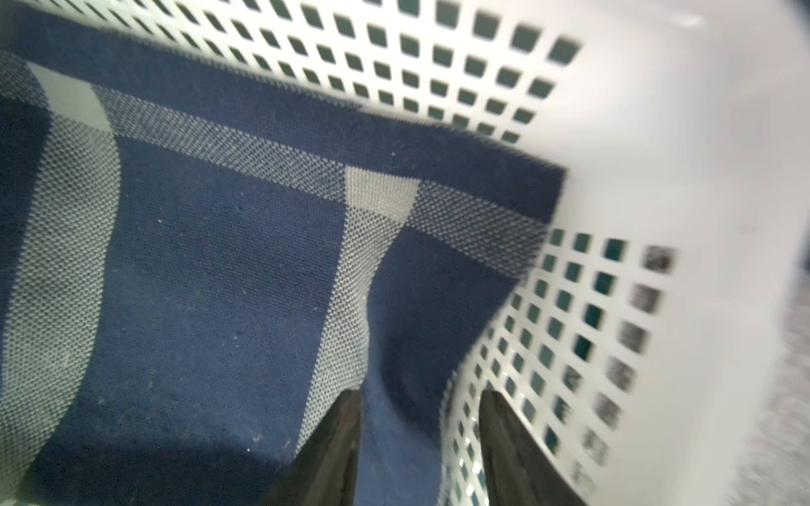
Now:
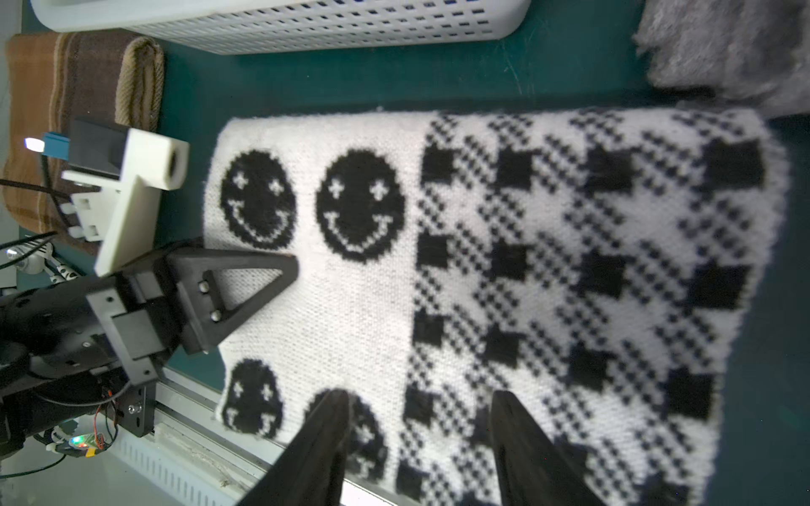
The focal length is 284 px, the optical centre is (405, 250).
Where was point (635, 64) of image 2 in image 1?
out of view
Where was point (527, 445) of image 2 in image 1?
on the gripper
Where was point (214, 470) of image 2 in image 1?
out of view
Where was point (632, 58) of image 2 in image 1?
out of view
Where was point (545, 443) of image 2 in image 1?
on the gripper
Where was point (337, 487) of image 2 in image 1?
on the gripper
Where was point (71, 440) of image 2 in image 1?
out of view
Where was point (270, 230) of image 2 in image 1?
out of view
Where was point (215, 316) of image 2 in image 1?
out of view
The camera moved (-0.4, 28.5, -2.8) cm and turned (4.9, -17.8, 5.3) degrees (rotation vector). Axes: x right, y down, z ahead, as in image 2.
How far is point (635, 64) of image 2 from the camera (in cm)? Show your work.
In image 1: out of view, so can't triangulate
Depth ≈ 16.3 cm
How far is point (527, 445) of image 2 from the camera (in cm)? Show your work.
In image 1: it moves with the camera, so can't triangulate
Depth ≈ 6.9 cm
